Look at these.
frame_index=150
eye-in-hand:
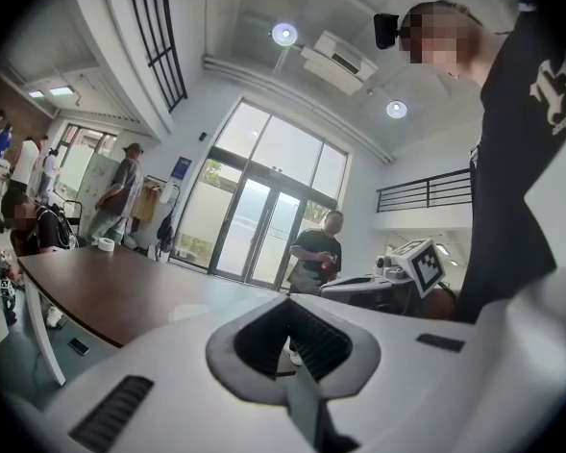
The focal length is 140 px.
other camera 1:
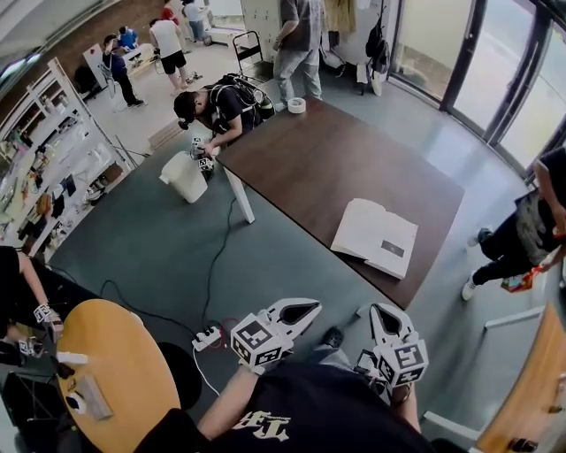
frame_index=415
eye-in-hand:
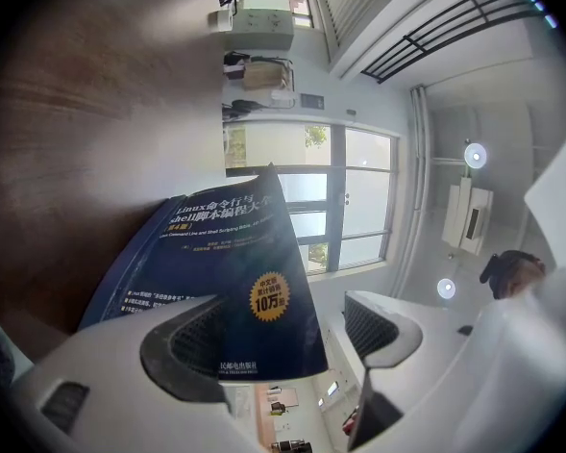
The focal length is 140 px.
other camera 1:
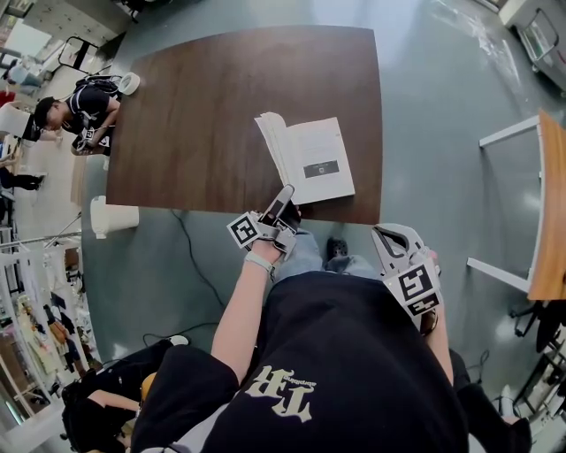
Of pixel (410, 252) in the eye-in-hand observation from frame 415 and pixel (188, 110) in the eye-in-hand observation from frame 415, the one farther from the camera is pixel (410, 252) in the eye-in-hand observation from frame 415.
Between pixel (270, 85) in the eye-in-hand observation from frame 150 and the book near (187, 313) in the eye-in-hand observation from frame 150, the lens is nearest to the book near (187, 313) in the eye-in-hand observation from frame 150.
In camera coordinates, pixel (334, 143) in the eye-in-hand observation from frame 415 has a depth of 270 cm.
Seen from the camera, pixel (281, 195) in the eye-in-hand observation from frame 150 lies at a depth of 345 cm.
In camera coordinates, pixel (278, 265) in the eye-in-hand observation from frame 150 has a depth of 340 cm.
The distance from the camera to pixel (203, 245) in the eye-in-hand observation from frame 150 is 293 cm.
